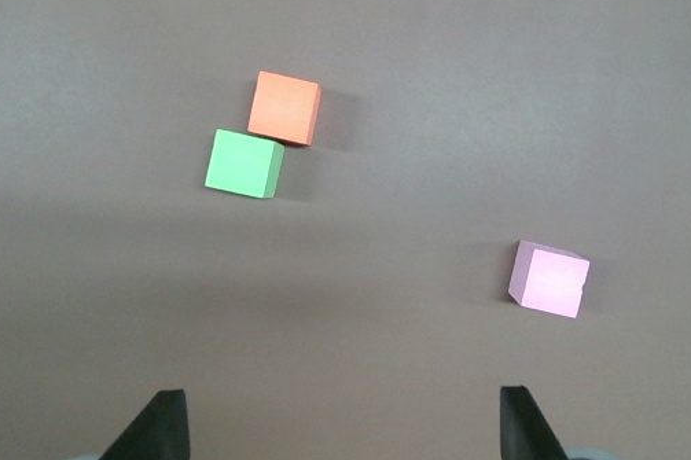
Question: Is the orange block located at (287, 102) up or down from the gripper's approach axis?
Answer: up

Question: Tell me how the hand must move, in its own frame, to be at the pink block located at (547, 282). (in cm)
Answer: 18.6 centimeters right; 6.8 centimeters down; 37.7 centimeters forward

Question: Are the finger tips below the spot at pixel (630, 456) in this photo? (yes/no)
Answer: no

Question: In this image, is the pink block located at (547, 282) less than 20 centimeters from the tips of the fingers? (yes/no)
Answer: no

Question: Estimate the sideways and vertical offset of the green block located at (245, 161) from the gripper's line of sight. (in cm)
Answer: 12.4 centimeters left; 5.6 centimeters up

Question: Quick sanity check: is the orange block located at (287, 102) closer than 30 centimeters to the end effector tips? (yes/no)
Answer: no

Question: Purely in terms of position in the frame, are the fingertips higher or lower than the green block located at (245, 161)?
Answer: lower

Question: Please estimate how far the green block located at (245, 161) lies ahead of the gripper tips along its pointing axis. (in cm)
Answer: 38.9 centimeters

